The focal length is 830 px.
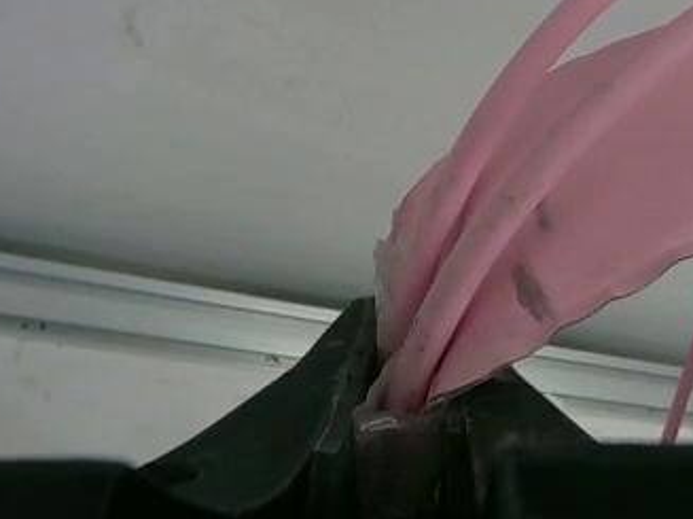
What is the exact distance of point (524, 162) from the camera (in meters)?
0.102

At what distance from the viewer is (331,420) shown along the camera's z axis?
0.093 metres

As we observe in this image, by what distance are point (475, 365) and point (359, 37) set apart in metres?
0.307

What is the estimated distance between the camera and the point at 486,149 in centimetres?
11.2

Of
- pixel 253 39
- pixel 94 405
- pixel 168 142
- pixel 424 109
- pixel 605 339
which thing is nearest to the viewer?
pixel 253 39

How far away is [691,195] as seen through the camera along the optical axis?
0.094 m

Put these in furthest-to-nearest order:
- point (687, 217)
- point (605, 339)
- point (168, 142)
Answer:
point (605, 339) > point (168, 142) > point (687, 217)

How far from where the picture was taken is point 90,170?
1.619 feet

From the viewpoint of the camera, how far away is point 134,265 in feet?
1.931

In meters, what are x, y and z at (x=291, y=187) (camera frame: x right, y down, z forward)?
(-0.032, -0.043, 0.502)

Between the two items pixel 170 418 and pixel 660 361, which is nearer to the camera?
pixel 170 418

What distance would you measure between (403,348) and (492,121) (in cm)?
3.4

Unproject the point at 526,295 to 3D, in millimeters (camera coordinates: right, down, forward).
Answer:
(22, 4, 99)

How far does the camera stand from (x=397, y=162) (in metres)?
0.474

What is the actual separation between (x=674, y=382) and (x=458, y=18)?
1.495 ft

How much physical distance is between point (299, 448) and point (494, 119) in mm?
54

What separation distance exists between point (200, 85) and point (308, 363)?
33.2 centimetres

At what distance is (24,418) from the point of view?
1.641ft

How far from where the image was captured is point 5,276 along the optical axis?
551mm

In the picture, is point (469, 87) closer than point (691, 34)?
No

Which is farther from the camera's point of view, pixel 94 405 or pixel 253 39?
pixel 94 405

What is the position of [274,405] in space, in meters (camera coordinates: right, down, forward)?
(-0.008, 0.017, 0.098)

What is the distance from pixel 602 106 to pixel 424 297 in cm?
3.3
